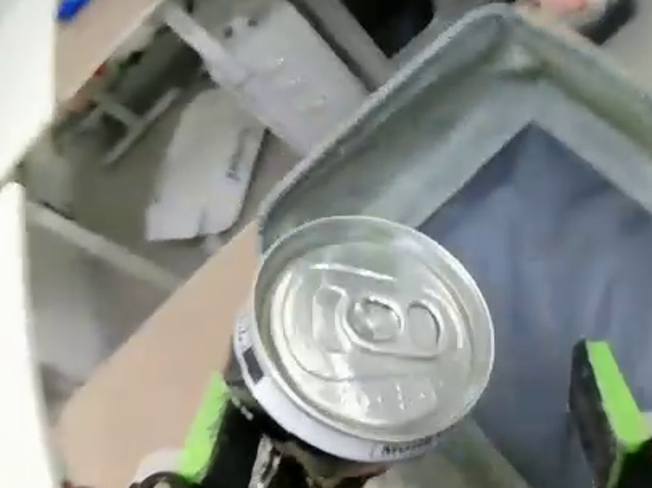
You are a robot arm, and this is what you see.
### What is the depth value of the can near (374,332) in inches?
4.7

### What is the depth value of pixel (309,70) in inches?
60.5

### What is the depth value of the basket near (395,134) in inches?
14.6

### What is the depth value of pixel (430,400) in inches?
4.4

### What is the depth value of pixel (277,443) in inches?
5.0

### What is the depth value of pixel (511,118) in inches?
14.8

